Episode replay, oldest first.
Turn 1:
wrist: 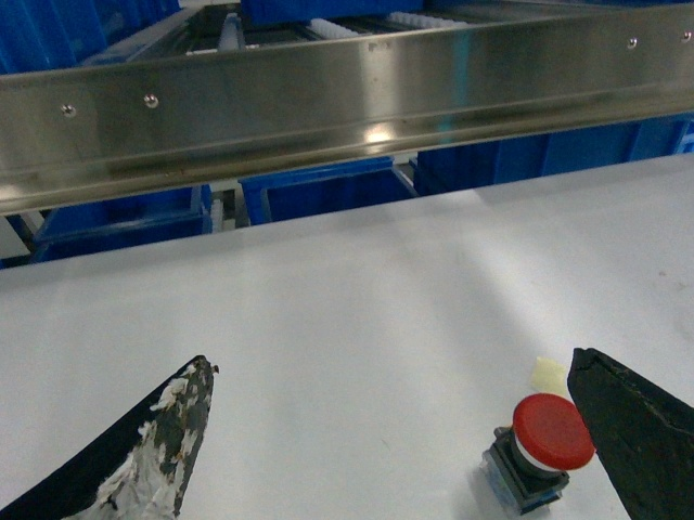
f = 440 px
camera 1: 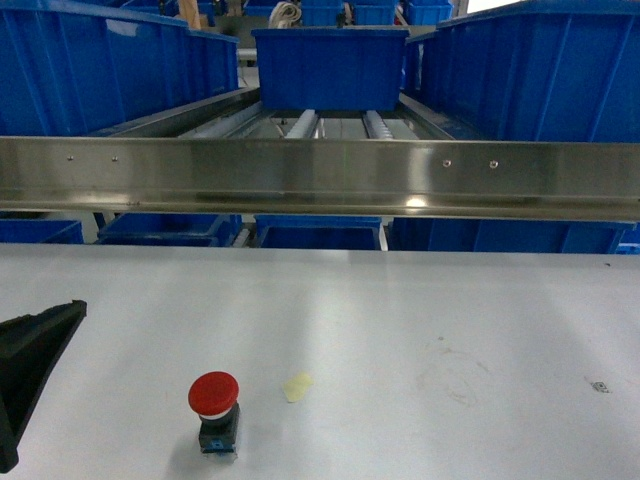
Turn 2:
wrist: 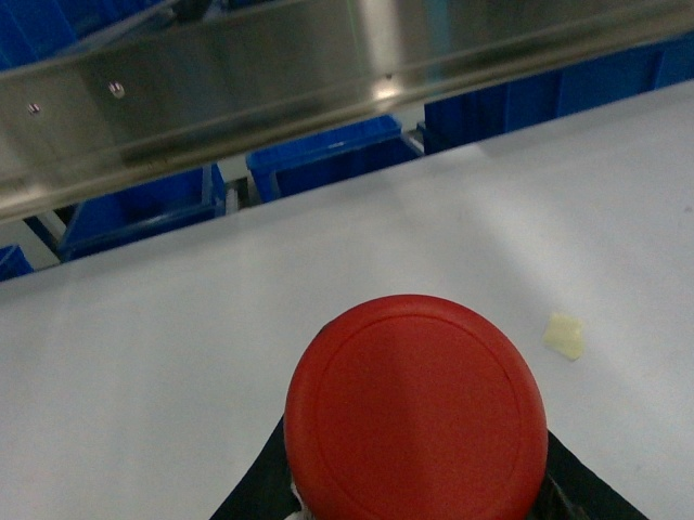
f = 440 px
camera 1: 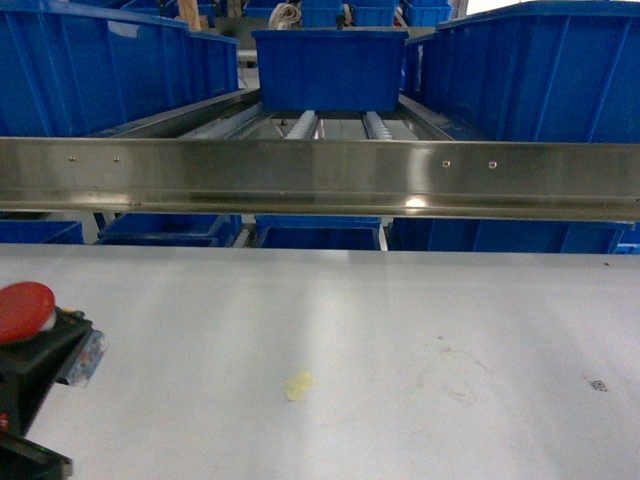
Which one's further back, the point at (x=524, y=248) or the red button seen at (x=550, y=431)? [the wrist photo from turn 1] the point at (x=524, y=248)
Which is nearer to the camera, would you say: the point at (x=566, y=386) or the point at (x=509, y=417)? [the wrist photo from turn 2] the point at (x=509, y=417)
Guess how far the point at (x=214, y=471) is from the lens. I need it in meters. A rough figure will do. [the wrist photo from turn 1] about 0.27 m
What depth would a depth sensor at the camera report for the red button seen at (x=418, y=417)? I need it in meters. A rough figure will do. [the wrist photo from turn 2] about 0.06 m
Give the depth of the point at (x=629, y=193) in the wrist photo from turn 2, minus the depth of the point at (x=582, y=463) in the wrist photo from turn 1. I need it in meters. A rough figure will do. 0.18 m
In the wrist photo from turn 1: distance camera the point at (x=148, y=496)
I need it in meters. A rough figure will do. about 0.07 m
